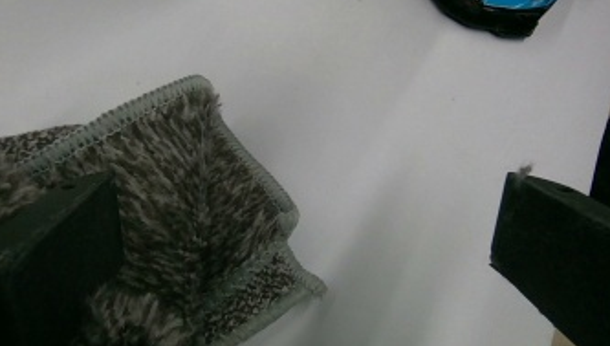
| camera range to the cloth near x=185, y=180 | 13 centimetres. |
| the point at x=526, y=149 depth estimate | 18 centimetres. |
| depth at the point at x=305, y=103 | 17 centimetres. |
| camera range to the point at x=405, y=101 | 18 centimetres. |
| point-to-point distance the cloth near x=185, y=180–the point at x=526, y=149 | 15 centimetres. |
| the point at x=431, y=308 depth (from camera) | 15 centimetres. |
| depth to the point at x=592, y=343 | 8 centimetres. |
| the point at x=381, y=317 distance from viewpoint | 14 centimetres. |
